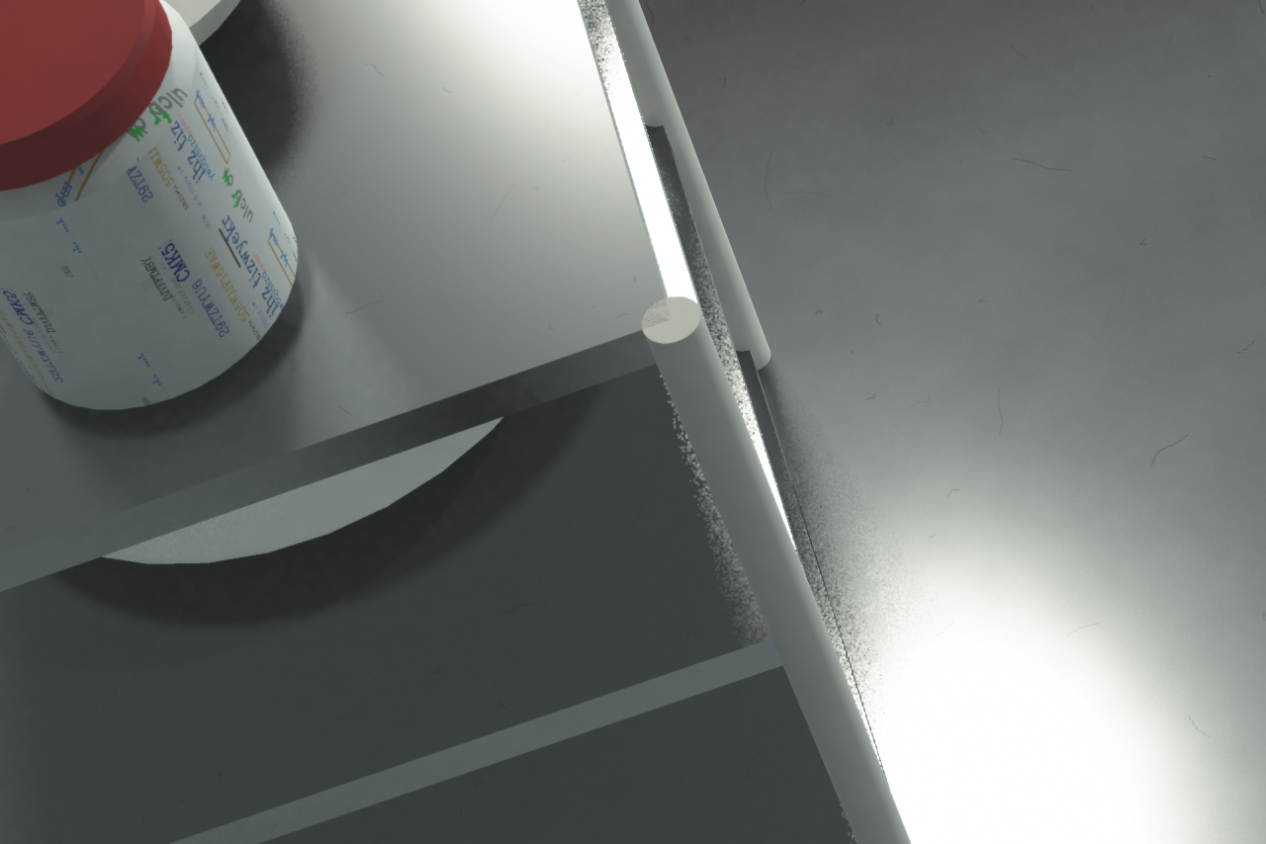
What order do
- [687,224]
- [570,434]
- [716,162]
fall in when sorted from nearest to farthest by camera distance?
1. [570,434]
2. [687,224]
3. [716,162]

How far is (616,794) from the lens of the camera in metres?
1.07

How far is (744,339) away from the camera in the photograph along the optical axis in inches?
53.38

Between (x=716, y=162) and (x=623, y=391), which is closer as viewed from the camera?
(x=623, y=391)

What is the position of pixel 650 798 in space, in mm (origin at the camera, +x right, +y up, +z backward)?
(6, -122, -1068)

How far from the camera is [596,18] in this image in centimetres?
110.3

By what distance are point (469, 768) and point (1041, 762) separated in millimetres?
339

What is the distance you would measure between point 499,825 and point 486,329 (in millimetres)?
286

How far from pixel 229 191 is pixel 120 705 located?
8.32 inches

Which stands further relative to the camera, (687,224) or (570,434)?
(687,224)

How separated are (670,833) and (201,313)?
30.3cm

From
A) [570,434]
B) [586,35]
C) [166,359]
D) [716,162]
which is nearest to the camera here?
[166,359]

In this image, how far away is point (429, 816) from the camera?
1.09 meters

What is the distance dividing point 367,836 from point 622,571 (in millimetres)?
186

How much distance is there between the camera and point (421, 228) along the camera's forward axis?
86.6cm

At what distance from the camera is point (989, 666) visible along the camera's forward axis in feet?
4.09

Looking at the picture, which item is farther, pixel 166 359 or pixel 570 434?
pixel 570 434

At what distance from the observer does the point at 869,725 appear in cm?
124.1

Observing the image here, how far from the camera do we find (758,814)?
3.453 ft

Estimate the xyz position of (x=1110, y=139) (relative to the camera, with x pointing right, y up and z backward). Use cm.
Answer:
(20.2, 11.9, -139.8)

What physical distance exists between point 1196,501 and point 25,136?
616 millimetres

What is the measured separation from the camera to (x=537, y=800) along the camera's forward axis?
107.9cm

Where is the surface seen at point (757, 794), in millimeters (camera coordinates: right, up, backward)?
(40, -119, -1057)
